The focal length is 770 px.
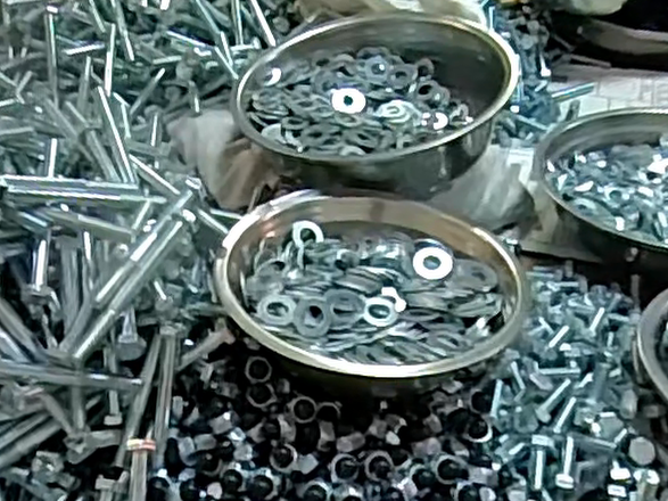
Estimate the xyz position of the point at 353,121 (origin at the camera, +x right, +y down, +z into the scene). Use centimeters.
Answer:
(1.5, -10.3, 61.6)

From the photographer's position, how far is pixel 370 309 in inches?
18.12

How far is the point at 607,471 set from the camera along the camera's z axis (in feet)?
1.51

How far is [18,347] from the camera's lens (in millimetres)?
429

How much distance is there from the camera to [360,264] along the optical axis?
503 millimetres

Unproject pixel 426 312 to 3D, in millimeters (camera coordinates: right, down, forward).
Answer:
(54, 36, 455)

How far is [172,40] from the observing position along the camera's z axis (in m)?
0.73

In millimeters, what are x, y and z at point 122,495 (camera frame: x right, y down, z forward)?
(-116, 134, 419)

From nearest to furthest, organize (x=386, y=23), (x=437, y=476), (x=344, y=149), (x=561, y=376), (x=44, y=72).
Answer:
(x=437, y=476) < (x=561, y=376) < (x=344, y=149) < (x=386, y=23) < (x=44, y=72)

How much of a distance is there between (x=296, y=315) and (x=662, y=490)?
240 mm

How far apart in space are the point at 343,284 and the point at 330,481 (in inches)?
4.57

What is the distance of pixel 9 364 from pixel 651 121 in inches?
22.23

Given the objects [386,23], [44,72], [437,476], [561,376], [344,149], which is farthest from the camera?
[44,72]

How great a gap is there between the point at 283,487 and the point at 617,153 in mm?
482

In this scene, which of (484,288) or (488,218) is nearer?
(484,288)

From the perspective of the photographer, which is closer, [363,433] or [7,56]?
[363,433]

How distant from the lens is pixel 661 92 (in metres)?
0.89

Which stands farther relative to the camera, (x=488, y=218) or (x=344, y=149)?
(x=488, y=218)

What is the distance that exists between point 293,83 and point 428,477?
37.0 centimetres

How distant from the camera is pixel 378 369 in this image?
417 mm

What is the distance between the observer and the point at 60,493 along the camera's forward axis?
0.43 meters

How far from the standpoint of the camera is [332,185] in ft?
1.96

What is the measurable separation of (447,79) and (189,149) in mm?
240
